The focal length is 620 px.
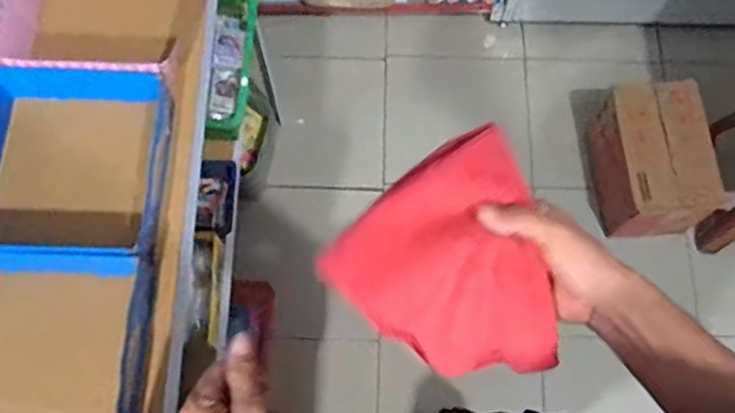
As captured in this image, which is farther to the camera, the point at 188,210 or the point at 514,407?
the point at 514,407

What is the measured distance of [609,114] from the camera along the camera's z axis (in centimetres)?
148.1

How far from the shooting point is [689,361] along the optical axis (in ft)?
1.48

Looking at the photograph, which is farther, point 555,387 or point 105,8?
point 555,387

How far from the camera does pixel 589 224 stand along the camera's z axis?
1558 mm

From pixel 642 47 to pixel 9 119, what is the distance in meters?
1.56

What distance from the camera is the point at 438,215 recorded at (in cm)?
47.4

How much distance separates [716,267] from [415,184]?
53.08 inches

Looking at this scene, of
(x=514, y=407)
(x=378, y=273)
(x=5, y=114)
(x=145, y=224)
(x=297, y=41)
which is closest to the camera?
(x=378, y=273)

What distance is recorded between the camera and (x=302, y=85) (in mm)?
1598

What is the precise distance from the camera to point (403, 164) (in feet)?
5.58

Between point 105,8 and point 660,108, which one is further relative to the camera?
point 660,108

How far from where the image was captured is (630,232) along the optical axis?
1438 mm

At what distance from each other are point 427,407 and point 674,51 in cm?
119.5

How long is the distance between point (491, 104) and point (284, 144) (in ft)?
1.97

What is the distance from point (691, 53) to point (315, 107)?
1.05m

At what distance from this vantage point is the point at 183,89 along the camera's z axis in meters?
0.87

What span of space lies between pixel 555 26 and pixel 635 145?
18.69 inches

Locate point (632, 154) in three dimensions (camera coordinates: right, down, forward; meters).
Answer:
(0.601, -0.114, 1.379)

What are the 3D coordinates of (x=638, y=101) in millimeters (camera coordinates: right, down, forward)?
(647, -245, 1458)

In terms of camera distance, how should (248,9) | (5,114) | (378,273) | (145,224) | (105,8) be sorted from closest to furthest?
(378,273), (145,224), (5,114), (105,8), (248,9)

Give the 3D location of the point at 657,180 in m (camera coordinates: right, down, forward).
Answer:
(0.642, -0.056, 1.342)

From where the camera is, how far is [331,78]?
64.58 inches
